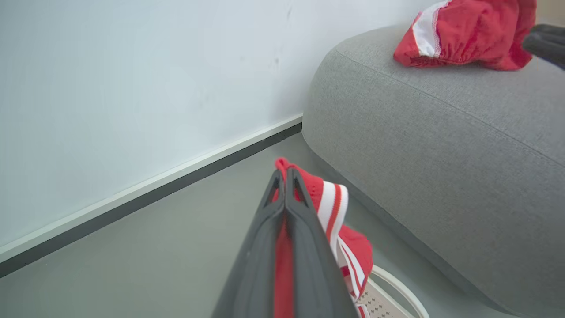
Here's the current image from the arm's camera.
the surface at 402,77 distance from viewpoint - 31.6 centimetres
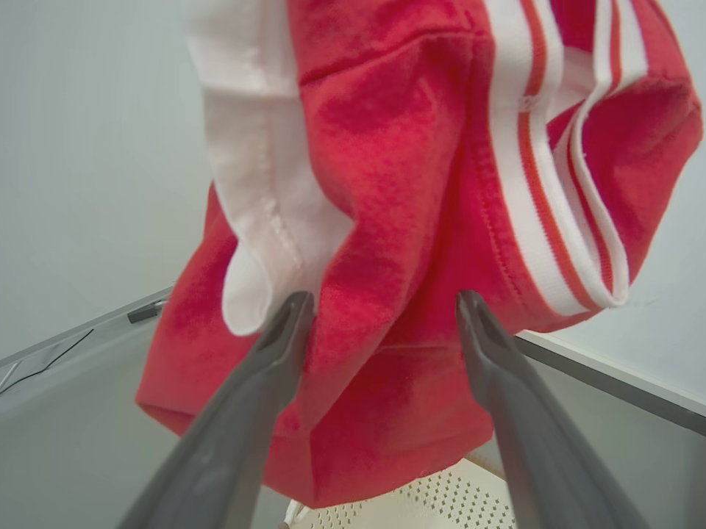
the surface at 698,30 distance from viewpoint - 37.3 centimetres
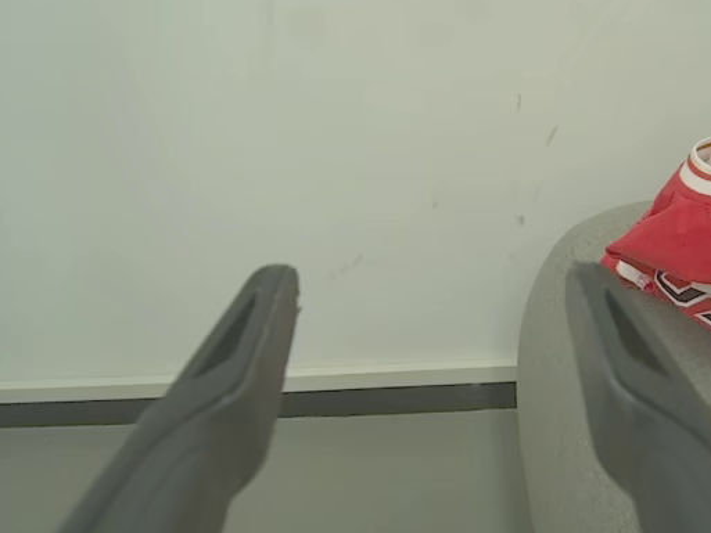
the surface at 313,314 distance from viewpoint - 77.3 centimetres
